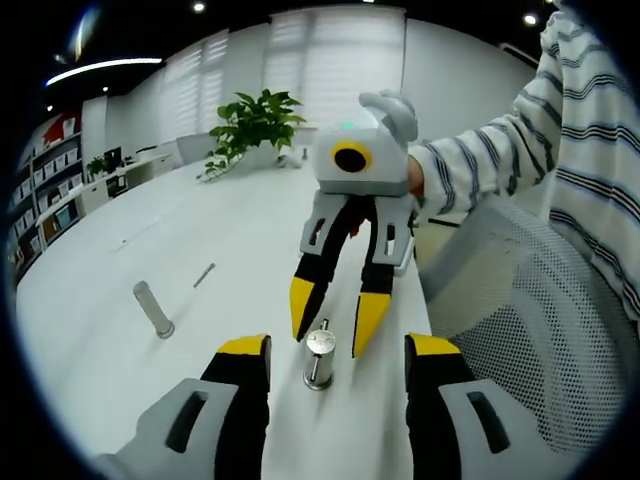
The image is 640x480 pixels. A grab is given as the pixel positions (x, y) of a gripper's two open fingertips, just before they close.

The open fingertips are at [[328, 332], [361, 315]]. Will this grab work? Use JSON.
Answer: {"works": false, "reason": "misses"}

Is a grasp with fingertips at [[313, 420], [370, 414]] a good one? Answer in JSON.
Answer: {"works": false, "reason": "misses"}

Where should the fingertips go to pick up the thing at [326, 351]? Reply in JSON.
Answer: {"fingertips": [[294, 373], [342, 349]]}

